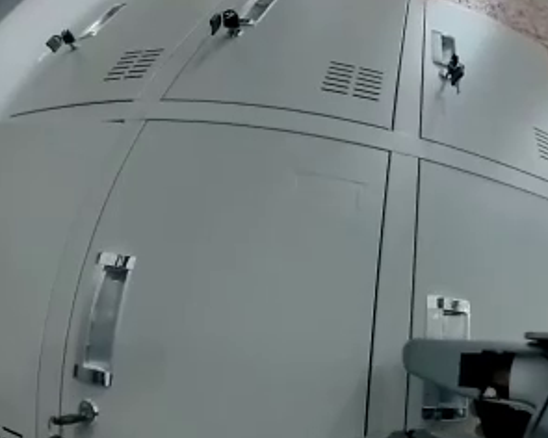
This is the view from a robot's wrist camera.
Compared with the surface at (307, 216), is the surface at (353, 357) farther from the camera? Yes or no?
no
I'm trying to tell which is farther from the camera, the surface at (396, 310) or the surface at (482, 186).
Farther: the surface at (482, 186)
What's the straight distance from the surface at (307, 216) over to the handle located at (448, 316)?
I'd say 15 centimetres.
